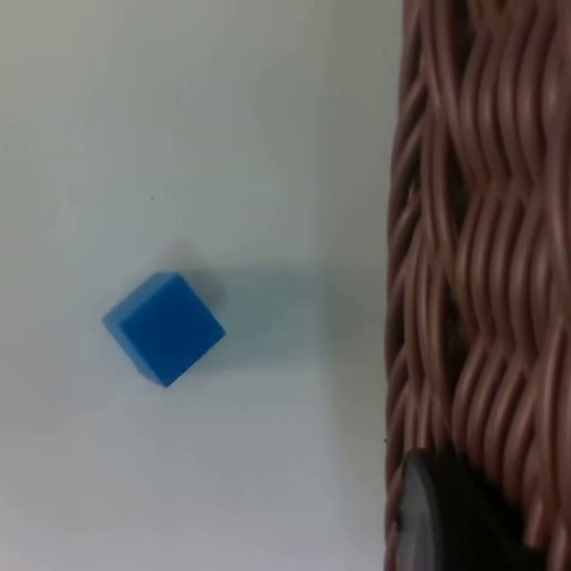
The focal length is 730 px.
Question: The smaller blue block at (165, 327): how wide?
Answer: It's about 1.4 inches across.

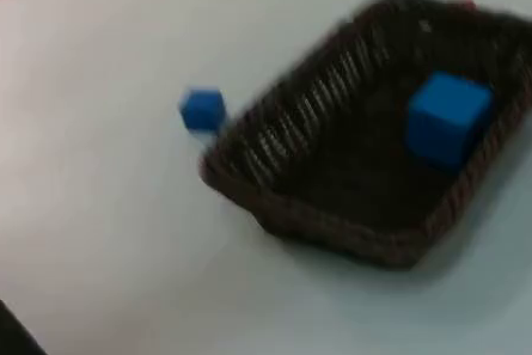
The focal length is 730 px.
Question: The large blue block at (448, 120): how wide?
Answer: It's about 2.2 inches across.

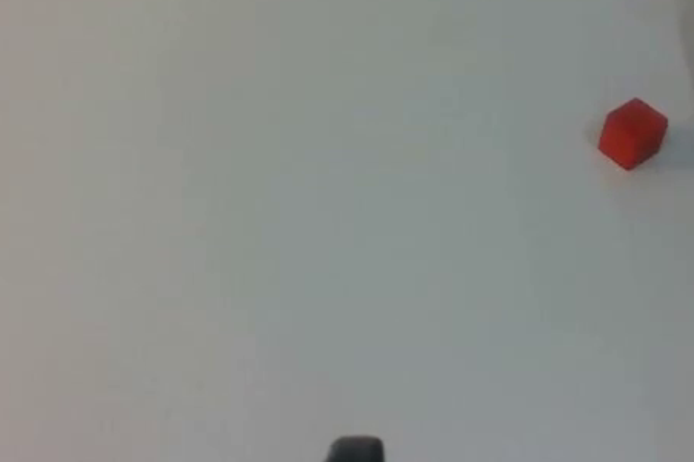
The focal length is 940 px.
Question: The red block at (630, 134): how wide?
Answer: It's about 1.6 inches across.

